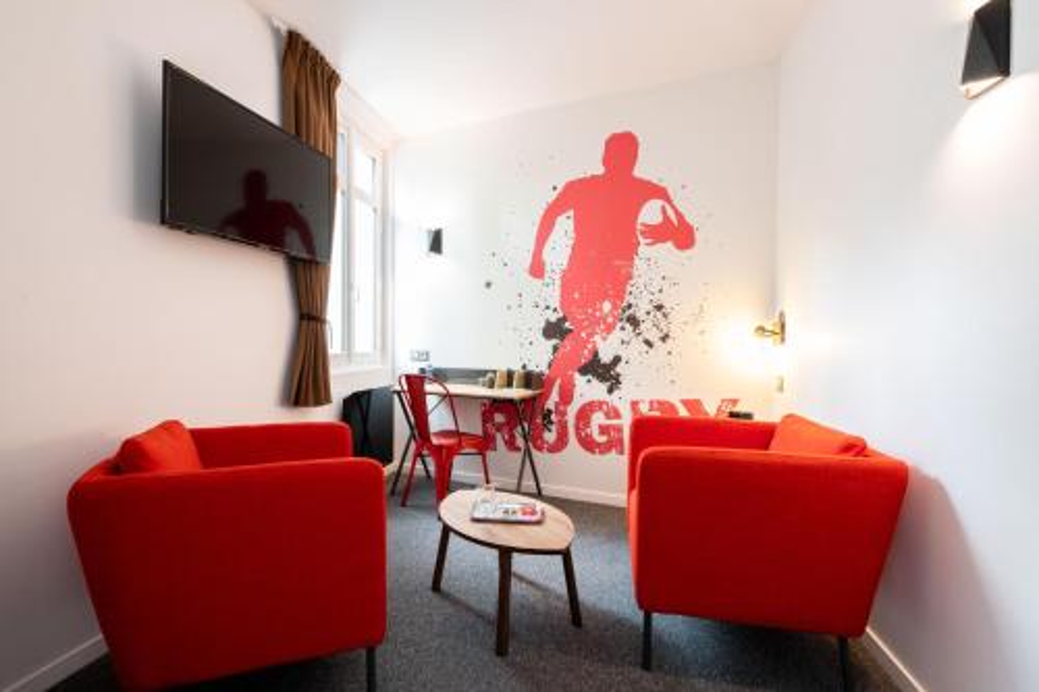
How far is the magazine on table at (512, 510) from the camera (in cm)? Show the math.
Edge pixels: (471, 509), (544, 512)
Physical size ≈ 31.7 cm
Size in pixels = √((544 − 471)² + (512 − 509)²) = 73 px
Focal length ≈ 450 px
Distance from the camera = focal length × physical size ÷ size in pixels = 450 × 31.7 ÷ 73 = 195.4 cm
